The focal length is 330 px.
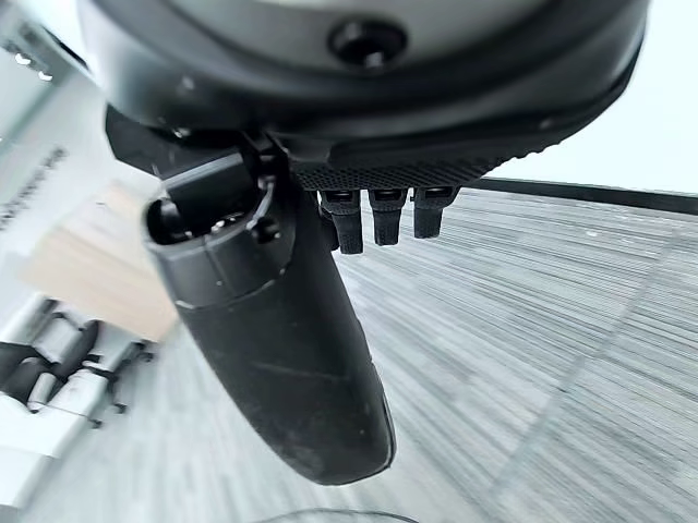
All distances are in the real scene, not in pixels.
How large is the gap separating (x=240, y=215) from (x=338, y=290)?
0.111ft

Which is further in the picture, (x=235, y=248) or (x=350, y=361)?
(x=350, y=361)

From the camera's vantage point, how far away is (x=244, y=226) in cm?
6.0

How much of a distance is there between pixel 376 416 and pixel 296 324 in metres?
0.06

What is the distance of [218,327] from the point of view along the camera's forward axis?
2.76 inches

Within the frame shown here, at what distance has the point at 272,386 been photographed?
8.3 cm

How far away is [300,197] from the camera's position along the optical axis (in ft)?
0.22

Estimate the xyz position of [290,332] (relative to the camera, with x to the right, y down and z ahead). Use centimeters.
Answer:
(-1.3, 1.4, 7.5)

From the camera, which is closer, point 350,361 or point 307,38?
point 307,38

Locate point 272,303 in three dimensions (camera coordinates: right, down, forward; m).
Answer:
(-0.016, 0.007, 0.069)

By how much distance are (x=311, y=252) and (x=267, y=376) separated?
0.03 metres

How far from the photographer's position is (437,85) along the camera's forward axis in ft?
0.16

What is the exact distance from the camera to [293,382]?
84 mm

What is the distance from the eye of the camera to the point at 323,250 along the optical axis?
0.08 meters

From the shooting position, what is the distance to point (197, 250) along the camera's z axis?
61mm

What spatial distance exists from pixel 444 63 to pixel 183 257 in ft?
0.18

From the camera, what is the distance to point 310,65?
46 millimetres

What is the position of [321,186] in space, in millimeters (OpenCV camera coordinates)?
(-6, -19, 75)

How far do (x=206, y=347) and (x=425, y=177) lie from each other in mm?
63

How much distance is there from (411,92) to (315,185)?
0.104 ft
